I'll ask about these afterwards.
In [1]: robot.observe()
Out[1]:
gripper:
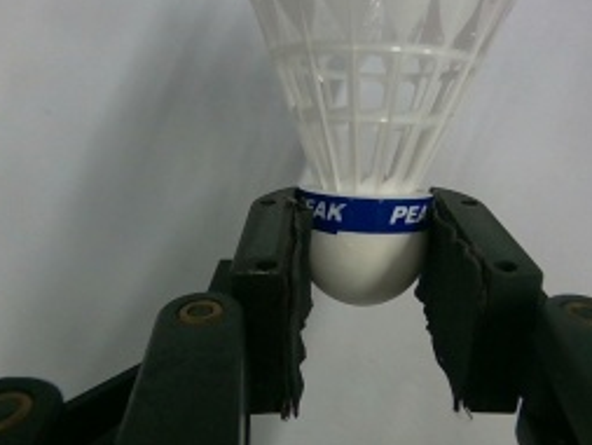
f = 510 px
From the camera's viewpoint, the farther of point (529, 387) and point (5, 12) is point (5, 12).
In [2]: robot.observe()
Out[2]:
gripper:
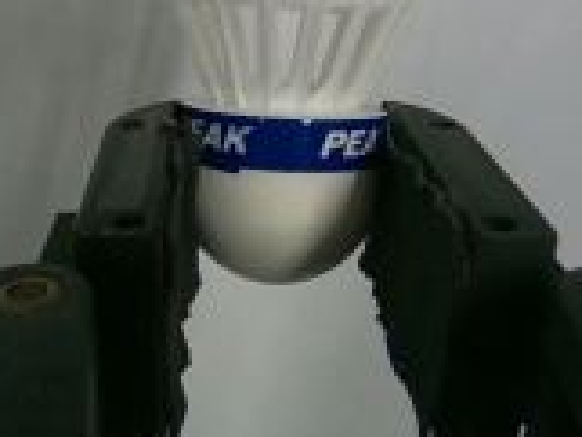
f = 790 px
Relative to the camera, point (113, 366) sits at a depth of 7.7cm.
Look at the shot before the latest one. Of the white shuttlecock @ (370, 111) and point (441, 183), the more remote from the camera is point (441, 183).
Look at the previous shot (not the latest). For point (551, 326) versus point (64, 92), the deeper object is point (64, 92).
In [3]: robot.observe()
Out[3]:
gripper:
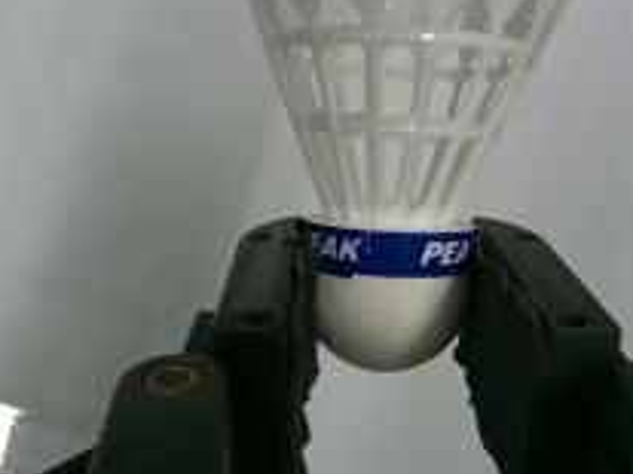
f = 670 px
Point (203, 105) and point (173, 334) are 9.1cm apart.
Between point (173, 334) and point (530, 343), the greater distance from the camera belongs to point (173, 334).
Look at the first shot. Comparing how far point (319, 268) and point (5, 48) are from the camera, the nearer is point (319, 268).
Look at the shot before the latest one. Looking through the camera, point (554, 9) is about 19.6cm away.
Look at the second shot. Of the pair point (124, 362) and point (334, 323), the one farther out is point (334, 323).
